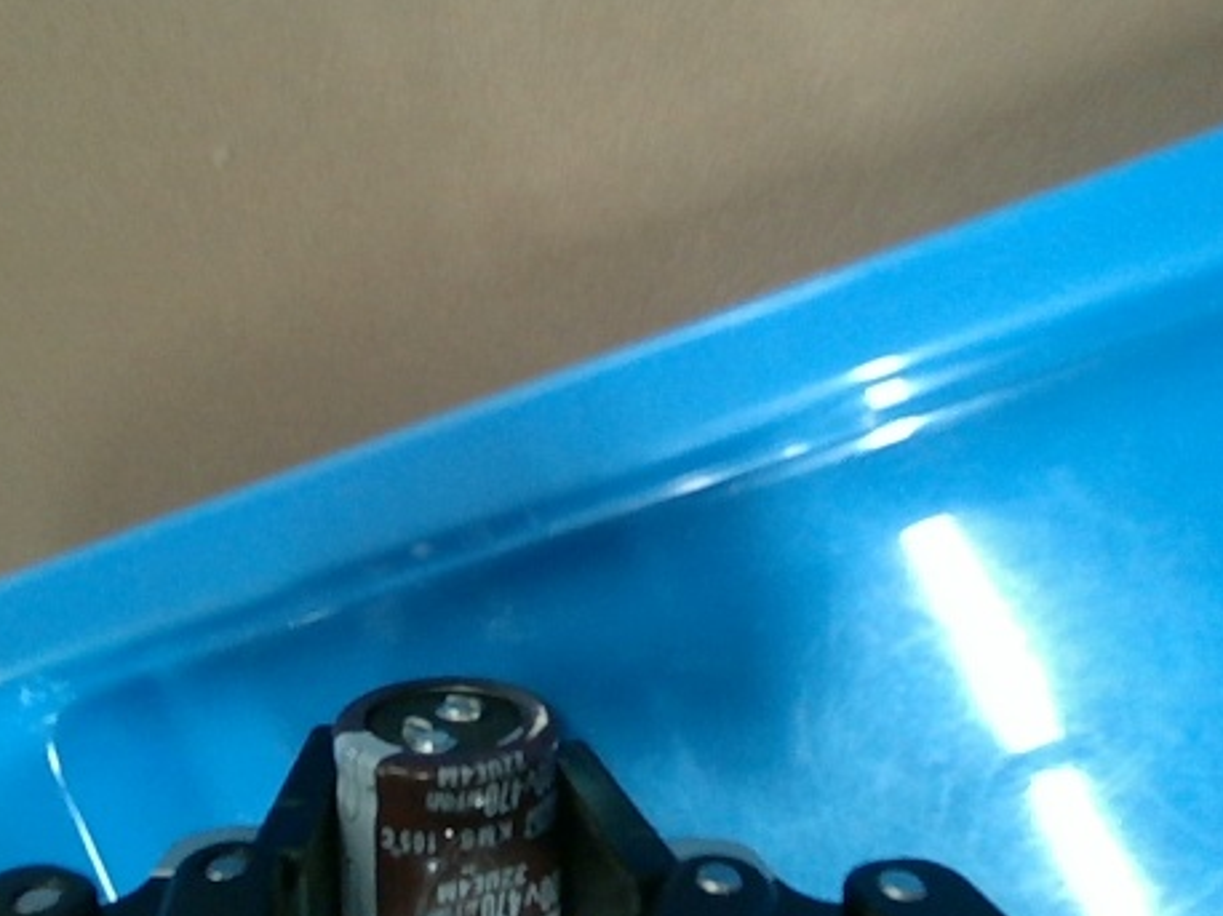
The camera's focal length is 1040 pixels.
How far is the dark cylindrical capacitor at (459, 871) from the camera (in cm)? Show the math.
Physical size ≈ 2.7 cm
Edges: (345, 874), (556, 870)
Size in pixels = sqrt((556 - 345)^2 + (874 - 870)^2) = 211 px
Distance = focal length * physical size / size in pixels = 1040 * 2.7 / 211 = 13.3 cm
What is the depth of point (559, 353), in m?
0.15
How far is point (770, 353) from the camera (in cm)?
11.6
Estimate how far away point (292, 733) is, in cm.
16.4
